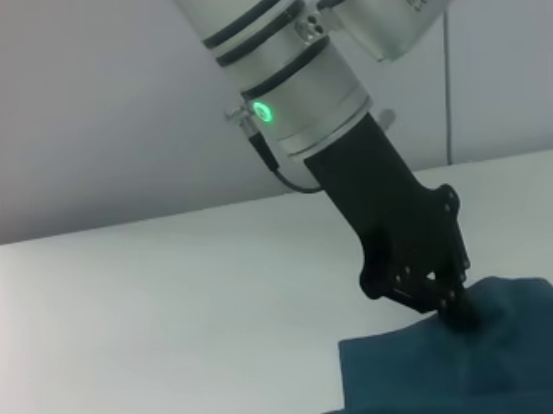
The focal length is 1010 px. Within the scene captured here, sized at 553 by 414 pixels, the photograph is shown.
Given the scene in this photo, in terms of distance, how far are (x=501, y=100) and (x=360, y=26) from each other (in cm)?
34.8

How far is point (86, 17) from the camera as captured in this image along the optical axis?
0.774 meters

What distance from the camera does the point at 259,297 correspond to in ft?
2.345

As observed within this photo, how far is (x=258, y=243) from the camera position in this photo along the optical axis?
2.574 feet

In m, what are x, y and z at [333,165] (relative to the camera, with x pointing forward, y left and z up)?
(0.571, -0.032, 0.023)

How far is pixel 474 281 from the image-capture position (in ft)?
2.282

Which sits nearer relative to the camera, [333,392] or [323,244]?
[333,392]

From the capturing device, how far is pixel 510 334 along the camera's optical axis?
0.628m

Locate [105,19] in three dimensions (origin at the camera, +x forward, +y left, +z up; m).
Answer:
(0.776, 0.129, 0.142)

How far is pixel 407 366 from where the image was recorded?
618mm

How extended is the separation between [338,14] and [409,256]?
0.158m

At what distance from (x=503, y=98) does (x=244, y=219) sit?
23.9 cm

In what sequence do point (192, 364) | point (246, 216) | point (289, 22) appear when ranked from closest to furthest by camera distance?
point (289, 22) < point (192, 364) < point (246, 216)

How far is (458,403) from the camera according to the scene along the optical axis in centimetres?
57.4

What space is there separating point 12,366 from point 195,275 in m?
0.145

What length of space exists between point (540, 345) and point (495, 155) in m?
0.286

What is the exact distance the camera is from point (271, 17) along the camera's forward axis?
0.530 meters

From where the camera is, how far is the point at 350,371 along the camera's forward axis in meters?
0.623

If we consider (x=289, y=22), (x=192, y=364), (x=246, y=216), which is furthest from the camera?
(x=246, y=216)

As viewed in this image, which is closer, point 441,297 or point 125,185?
point 441,297

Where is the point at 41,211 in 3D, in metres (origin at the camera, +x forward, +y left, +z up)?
(0.851, 0.194, -0.003)

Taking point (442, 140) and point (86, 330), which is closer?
point (86, 330)

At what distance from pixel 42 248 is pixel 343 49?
0.932ft
